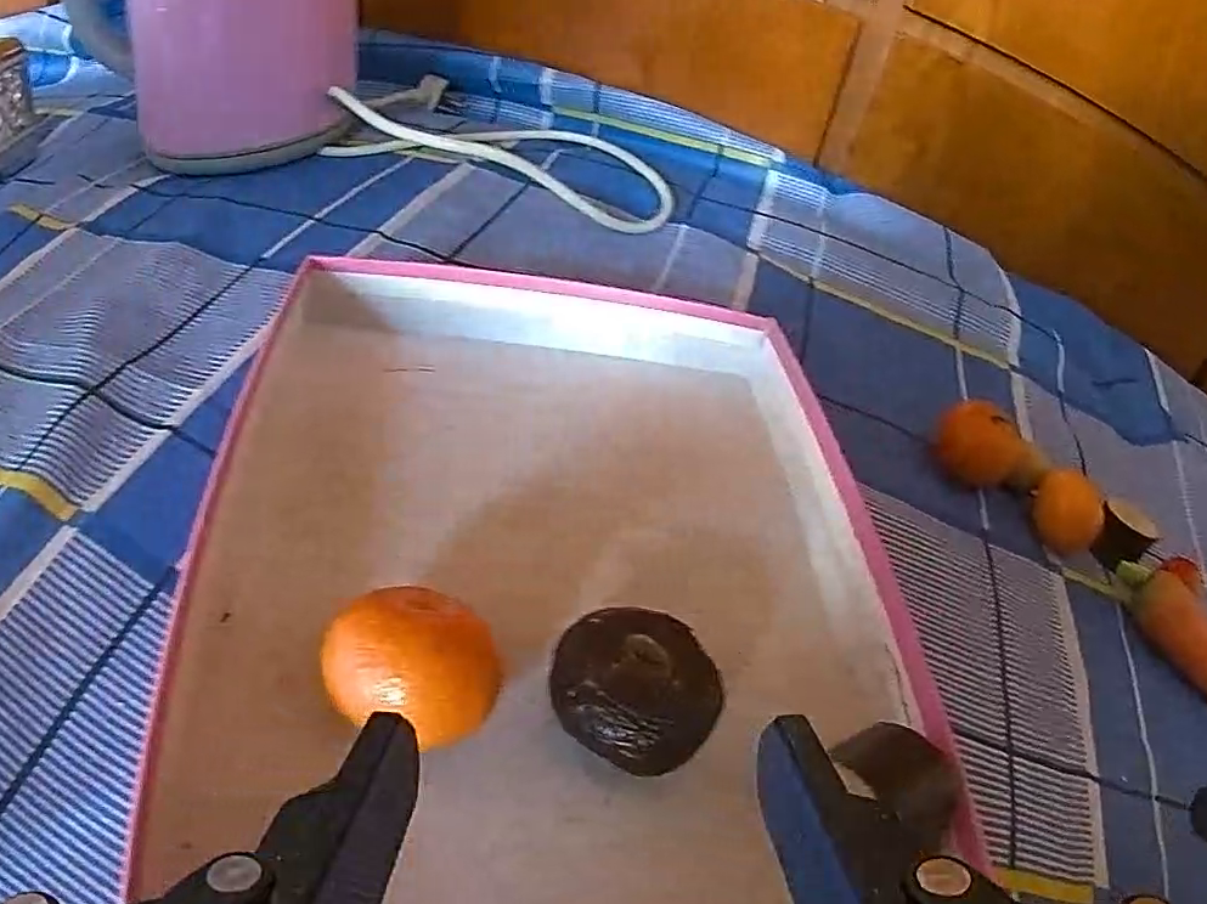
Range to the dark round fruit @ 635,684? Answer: Approx. 17.2 cm.
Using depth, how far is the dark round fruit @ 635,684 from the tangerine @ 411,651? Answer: Approx. 5.3 cm.
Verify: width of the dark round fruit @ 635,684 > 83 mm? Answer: No.
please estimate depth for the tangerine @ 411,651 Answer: Approx. 15.3 cm.
